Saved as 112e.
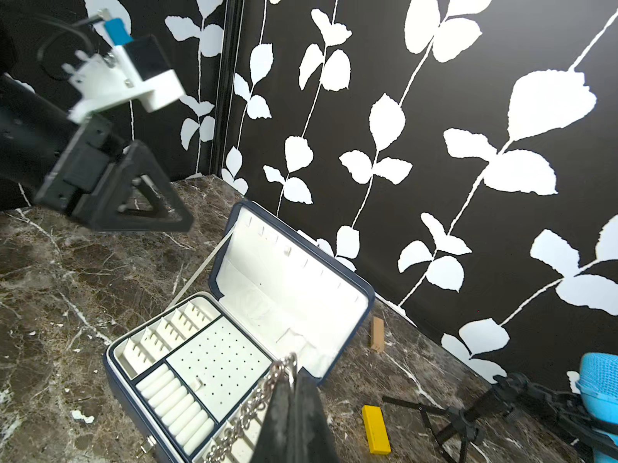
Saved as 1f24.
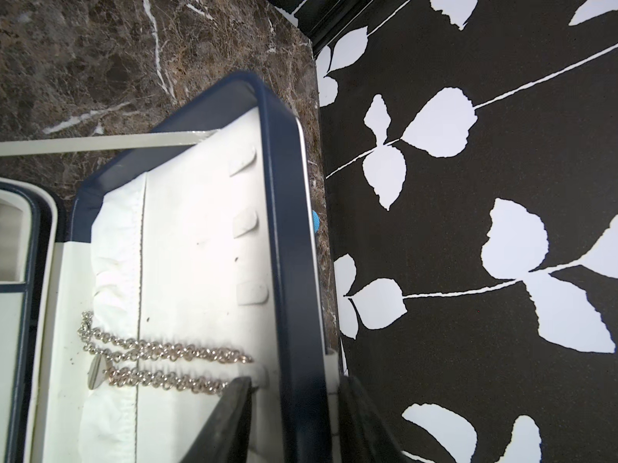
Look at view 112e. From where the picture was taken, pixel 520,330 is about 21.1 inches away.
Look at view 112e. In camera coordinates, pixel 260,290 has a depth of 15.7 inches.
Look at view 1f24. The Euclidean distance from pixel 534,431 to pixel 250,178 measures 14.7 inches.
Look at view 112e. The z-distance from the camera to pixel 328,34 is 23.2 inches.
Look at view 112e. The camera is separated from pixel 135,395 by 11.0 inches.
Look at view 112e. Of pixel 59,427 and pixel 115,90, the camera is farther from pixel 59,427.
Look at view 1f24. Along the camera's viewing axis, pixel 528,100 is 12.8 inches out.
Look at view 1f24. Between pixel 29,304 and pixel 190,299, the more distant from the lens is pixel 29,304.
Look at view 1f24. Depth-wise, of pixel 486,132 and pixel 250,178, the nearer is pixel 250,178.
